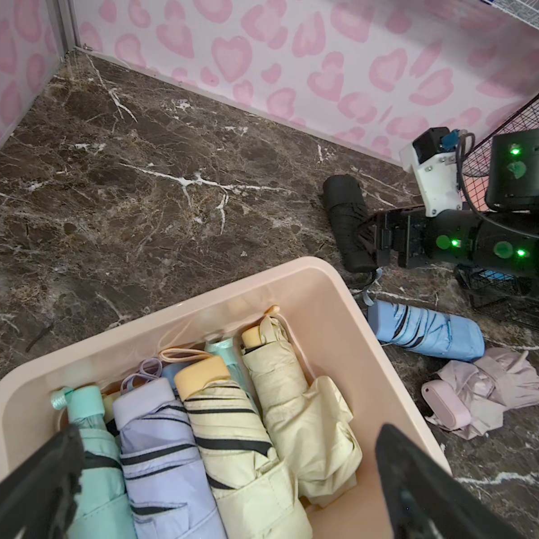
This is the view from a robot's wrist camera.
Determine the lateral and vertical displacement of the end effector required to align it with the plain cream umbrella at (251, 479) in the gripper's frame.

To line the gripper up with the plain cream umbrella at (251, 479) in its own frame, it should move 18 mm right and 155 mm down.

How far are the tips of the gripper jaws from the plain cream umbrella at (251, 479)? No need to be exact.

The plain cream umbrella at (251, 479) is located 174 mm from the end effector's fingertips.

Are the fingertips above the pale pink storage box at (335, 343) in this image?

No.

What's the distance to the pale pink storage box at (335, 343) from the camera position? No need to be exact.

The pale pink storage box at (335, 343) is at a depth of 301 mm.

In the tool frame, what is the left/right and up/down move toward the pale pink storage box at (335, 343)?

To center the pale pink storage box at (335, 343) on the tool axis, the gripper moves 107 mm right and 110 mm down.

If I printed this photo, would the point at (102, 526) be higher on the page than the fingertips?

No.

